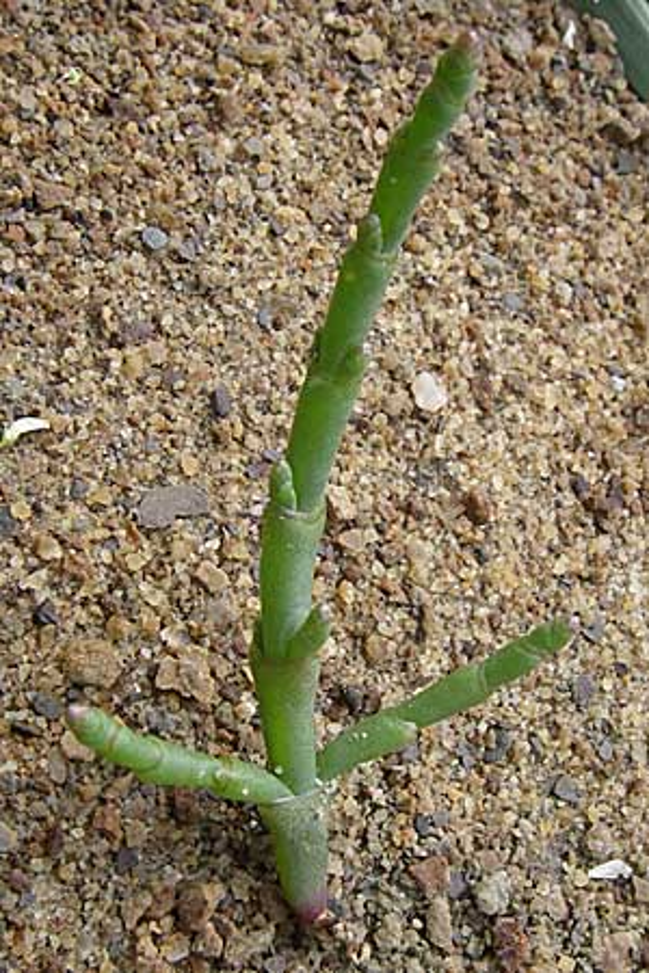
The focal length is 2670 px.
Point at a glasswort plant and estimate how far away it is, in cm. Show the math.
Pixel: (301, 541)
Opposite edges: (295, 911), (464, 35)
Size in the image = sqrt((464 - 295)^2 + (911 - 35)^2) = 892 px
Real size ≈ 7.0 cm
Distance from the camera = focal length * real size / size in the image = 2670 * 7.0 / 892 = 21.0 cm
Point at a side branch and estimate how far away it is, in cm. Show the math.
Pixel: (440, 699)
Opposite edges: (319, 768), (570, 630)
Size in the image = sqrt((570 - 319)^2 + (768 - 630)^2) = 286 px
Real size ≈ 2.3 cm
Distance from the camera = focal length * real size / size in the image = 2670 * 2.3 / 286 = 21.5 cm
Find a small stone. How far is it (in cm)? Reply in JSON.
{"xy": [171, 504], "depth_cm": 25.2}
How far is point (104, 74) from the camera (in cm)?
28.2
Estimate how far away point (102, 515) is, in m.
0.250
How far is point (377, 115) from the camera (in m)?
0.292
